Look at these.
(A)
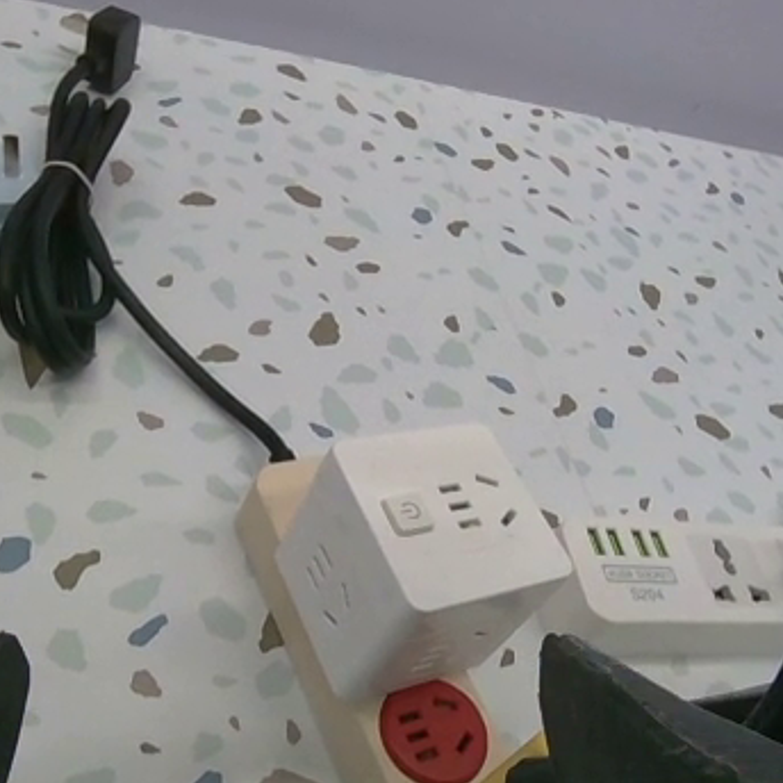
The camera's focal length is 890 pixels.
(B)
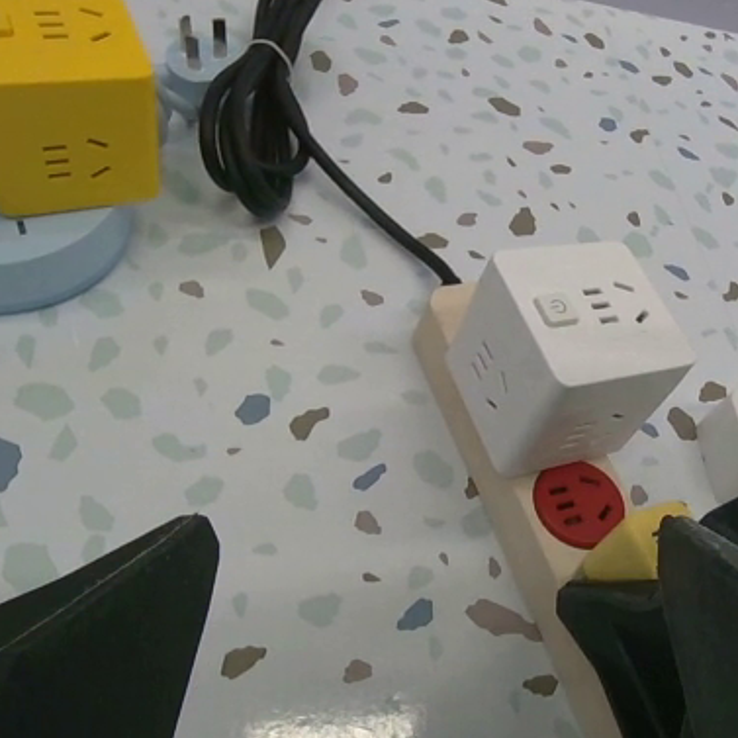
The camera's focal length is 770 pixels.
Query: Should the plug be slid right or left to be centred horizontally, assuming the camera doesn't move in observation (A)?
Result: right
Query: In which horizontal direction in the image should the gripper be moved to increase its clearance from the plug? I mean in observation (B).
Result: right
